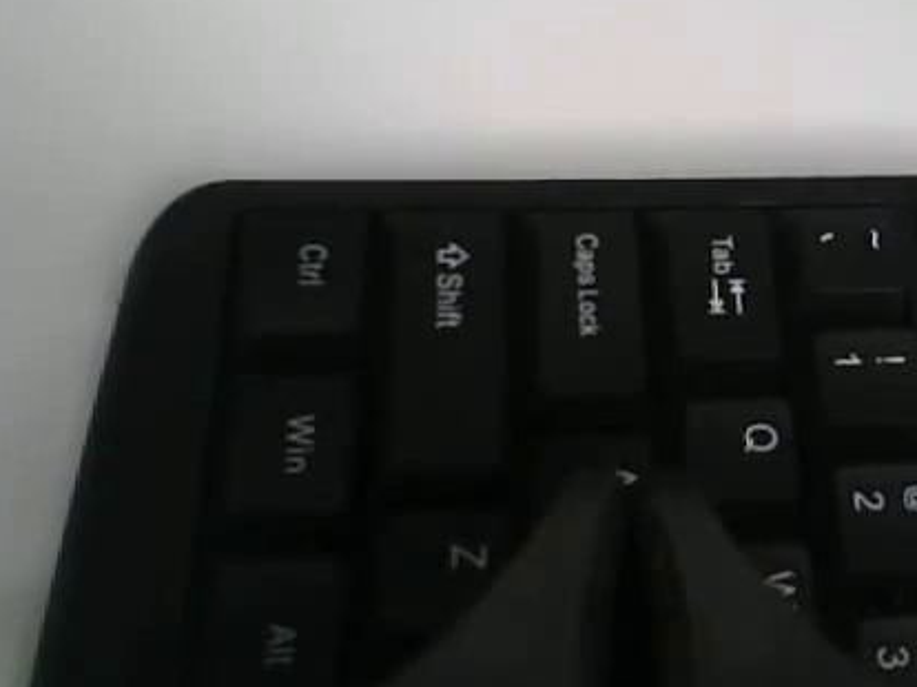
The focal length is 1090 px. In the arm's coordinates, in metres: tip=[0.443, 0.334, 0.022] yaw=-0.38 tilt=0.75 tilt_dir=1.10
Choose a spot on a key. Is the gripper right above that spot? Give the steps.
Key: pixel (446, 400)
Where the gripper would land: (600, 626)
Offset right in the image: about -0.022 m
Offset up in the image: about 0.026 m
Image right, in the arm's axes = (cos(yaw), sin(yaw)) = (cos(-0.38), sin(-0.38)) = (0.929, -0.371)
Image up, in the arm's axes = (-sin(yaw), cos(yaw)) = (0.371, 0.929)
Move = offset right * image right + offset up * image up = -0.022 * (0.929, -0.371) + 0.026 * (0.371, 0.929) = (-0.011, 0.032) m
Target = tip + move = (0.443, 0.334) + (-0.011, 0.032) = (0.432, 0.366) m
Length of the move = sqrt((-0.011)^2 + 0.032^2) = 0.034 m
Lined up (within 0.02 m)? 0.034 >= 0.02, so no
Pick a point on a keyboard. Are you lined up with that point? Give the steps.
Keyboard: pixel (357, 384)
Where the gripper would land: (600, 626)
Offset right in the image: about -0.034 m
Offset up in the image: about 0.027 m
Image right, in the arm's axes = (cos(yaw), sin(yaw)) = (cos(-0.38), sin(-0.38)) = (0.929, -0.371)
Image up, in the arm's axes = (-sin(yaw), cos(yaw)) = (0.371, 0.929)
Move = offset right * image right + offset up * image up = -0.034 * (0.929, -0.371) + 0.027 * (0.371, 0.929) = (-0.022, 0.038) m
Target = tip + move = (0.443, 0.334) + (-0.022, 0.038) = (0.421, 0.372) m
Length of the move = sqrt((-0.022)^2 + 0.038^2) = 0.044 m
Lined up (within 0.02 m)? 0.044 >= 0.02, so no
